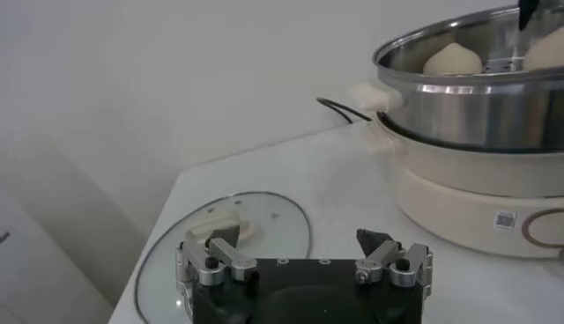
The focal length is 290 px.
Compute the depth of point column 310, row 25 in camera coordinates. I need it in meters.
0.606 meters
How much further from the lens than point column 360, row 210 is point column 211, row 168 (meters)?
0.253 meters
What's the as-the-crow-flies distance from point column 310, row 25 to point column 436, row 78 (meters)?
0.413 meters
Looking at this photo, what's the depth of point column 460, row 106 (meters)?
0.260 meters
